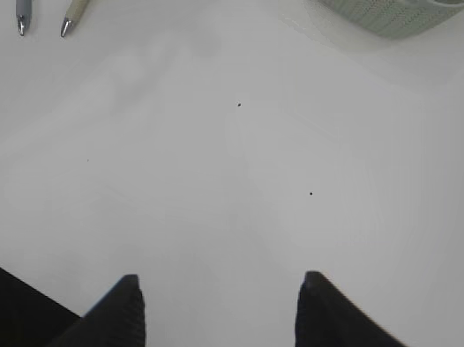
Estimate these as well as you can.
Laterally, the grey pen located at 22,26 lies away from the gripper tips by 17cm left.
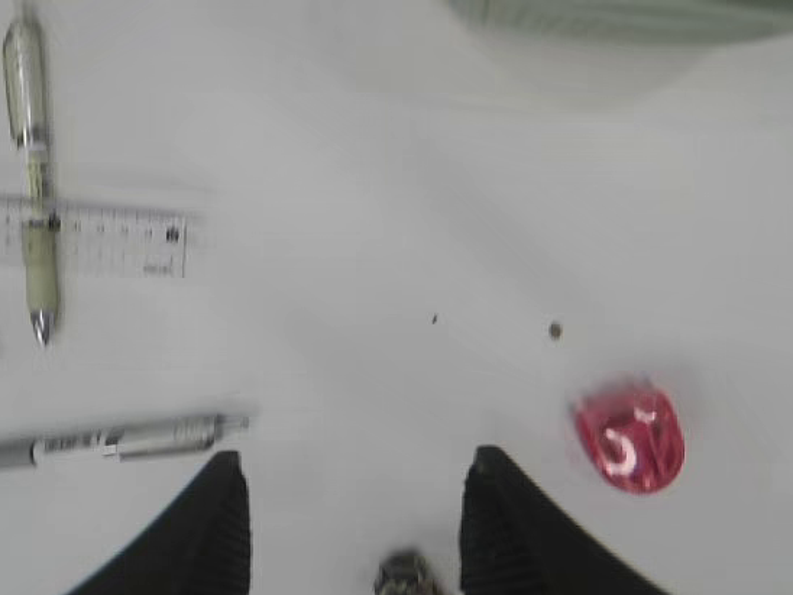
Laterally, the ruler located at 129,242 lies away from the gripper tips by 9cm left.
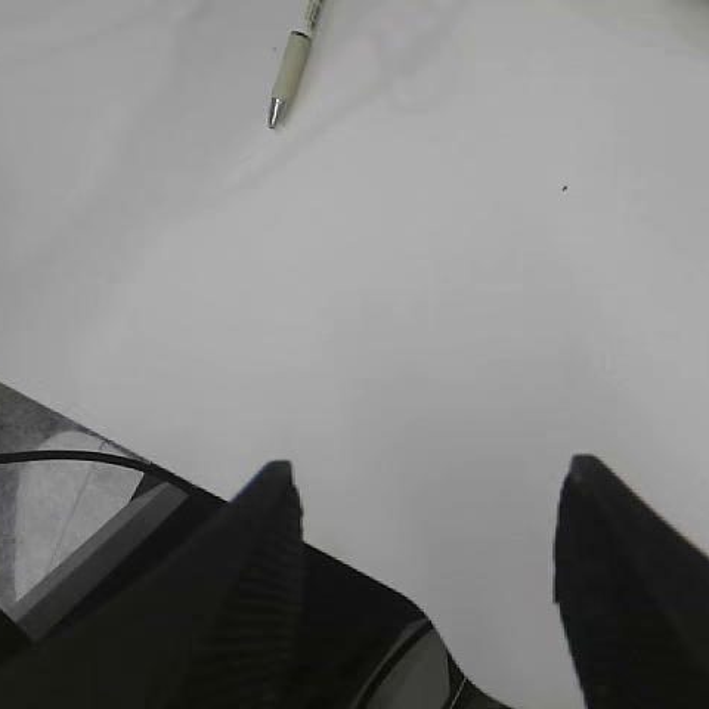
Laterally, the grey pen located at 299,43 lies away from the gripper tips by 6cm left.
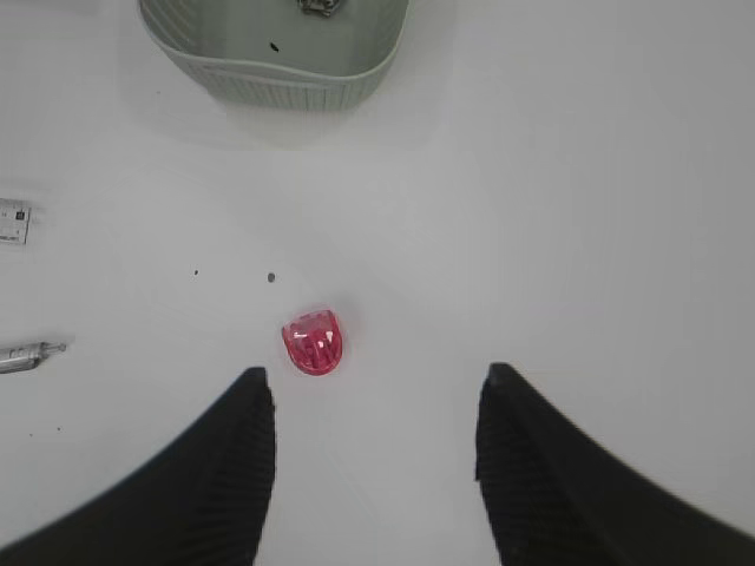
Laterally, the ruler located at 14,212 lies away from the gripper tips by 23cm left.
